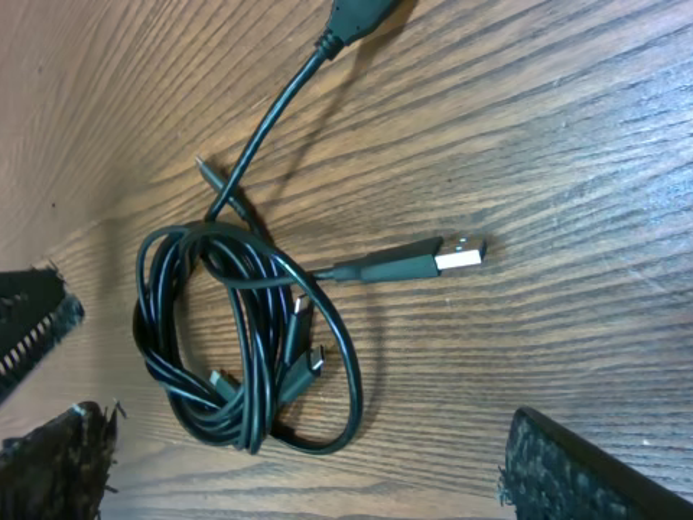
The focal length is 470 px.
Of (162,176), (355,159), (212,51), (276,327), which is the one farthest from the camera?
(162,176)

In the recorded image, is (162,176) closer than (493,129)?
No

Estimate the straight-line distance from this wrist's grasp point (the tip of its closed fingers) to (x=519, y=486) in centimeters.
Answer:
4.4

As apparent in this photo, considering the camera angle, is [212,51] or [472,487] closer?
[472,487]

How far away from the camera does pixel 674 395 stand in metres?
0.121

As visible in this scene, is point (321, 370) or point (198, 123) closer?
point (321, 370)

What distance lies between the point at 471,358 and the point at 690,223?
0.230 ft

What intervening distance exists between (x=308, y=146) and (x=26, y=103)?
37.6 centimetres

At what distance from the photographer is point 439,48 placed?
0.151m

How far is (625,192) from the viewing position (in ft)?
0.403

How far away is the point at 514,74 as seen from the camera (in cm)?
13.7

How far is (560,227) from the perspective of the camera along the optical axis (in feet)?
0.439

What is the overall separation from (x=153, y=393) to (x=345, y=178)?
8.42 inches

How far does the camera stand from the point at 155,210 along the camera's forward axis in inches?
10.95

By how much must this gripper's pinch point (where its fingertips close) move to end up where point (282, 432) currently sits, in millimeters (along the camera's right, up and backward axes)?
(-24, -47, -126)

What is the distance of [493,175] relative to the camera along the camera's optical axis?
14.4 cm

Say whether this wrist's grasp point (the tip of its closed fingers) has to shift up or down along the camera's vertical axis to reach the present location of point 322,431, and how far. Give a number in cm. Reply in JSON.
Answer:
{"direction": "down", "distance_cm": 4.0}

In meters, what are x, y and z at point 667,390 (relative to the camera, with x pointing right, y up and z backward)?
(0.080, -0.033, -0.122)

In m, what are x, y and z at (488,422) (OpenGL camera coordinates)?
(0.045, -0.052, -0.153)

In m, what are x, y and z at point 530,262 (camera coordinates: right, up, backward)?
(0.053, -0.001, -0.140)

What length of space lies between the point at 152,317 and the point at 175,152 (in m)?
0.093

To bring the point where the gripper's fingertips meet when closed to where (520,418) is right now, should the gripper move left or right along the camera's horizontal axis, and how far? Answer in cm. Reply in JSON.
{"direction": "right", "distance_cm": 4.2}

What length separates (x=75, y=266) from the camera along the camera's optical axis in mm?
374

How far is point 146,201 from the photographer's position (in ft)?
0.930

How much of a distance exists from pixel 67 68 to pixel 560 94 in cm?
36.2

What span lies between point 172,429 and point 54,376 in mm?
228

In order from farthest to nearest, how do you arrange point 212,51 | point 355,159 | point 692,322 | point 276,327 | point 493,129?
point 212,51
point 276,327
point 355,159
point 493,129
point 692,322
